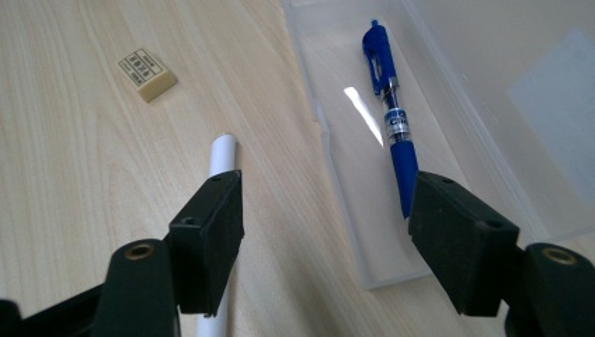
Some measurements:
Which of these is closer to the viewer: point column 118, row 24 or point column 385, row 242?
point column 385, row 242
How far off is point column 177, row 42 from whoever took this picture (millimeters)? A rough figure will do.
214 mm
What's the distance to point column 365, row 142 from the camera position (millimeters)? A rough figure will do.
169 mm
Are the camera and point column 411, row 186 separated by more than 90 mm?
yes
